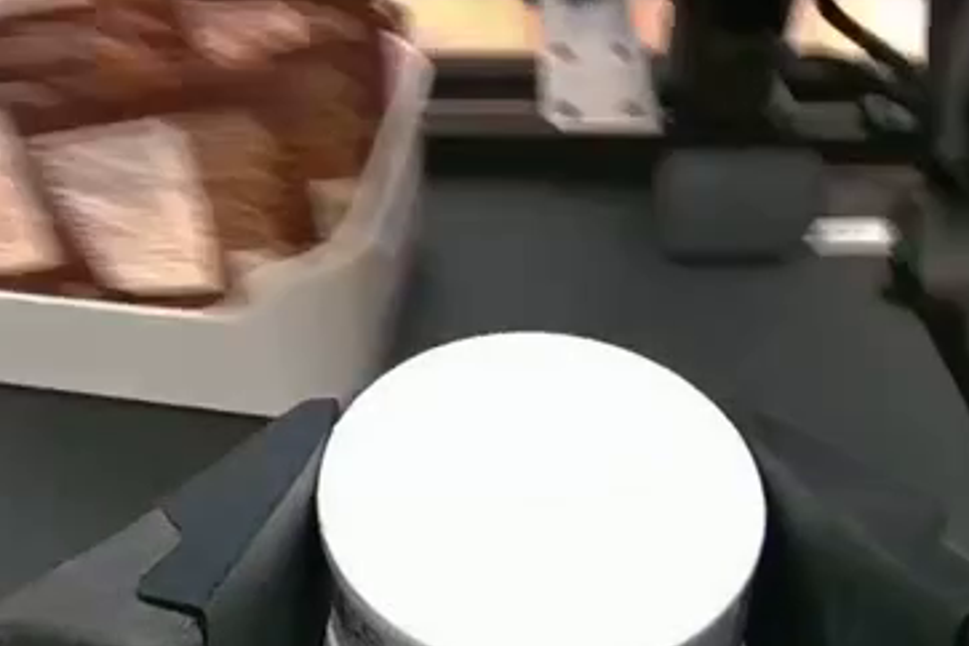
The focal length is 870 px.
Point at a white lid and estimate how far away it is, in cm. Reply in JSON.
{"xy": [540, 495], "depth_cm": 8.7}
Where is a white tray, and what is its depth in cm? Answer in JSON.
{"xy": [262, 351], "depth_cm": 27.7}
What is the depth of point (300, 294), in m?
0.260
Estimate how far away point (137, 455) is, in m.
0.300
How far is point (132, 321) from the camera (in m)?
0.276
